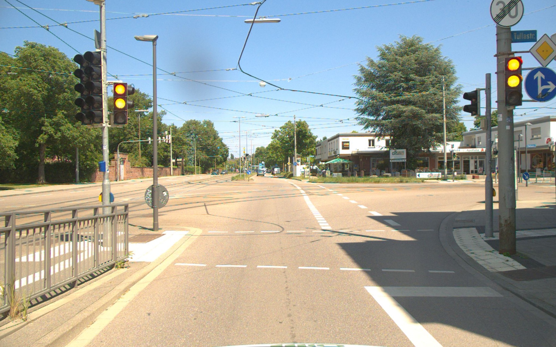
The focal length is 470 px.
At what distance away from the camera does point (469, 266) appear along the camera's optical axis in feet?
25.2

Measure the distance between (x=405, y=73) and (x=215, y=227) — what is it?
54.0m

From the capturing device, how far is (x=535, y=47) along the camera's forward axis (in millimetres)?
8196

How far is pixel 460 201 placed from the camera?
21.0 meters

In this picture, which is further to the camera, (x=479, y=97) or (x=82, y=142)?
(x=82, y=142)

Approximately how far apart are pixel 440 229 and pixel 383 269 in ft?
16.6

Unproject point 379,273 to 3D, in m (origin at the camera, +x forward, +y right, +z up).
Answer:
(7.16, 1.49, -1.49)

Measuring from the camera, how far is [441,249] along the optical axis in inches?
363

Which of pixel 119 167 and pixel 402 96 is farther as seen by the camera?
pixel 119 167

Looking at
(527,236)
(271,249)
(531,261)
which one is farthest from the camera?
(527,236)

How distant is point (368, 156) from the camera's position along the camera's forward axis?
74.0 meters

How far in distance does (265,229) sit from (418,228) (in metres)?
4.00

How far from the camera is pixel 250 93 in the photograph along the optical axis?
999 inches

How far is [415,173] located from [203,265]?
2158 inches

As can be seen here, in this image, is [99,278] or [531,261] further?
[531,261]

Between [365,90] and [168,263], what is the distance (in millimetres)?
56883

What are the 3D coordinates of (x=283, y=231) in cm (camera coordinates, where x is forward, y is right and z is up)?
(1185, 2, -146)

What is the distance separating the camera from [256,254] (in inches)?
341

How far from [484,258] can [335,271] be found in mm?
2786

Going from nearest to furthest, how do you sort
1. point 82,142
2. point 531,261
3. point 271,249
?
point 531,261 < point 271,249 < point 82,142

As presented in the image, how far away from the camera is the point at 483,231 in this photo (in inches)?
437

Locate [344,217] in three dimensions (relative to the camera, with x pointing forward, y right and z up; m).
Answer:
(14.96, 1.97, -1.42)

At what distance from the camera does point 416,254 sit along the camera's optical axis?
8.71 metres
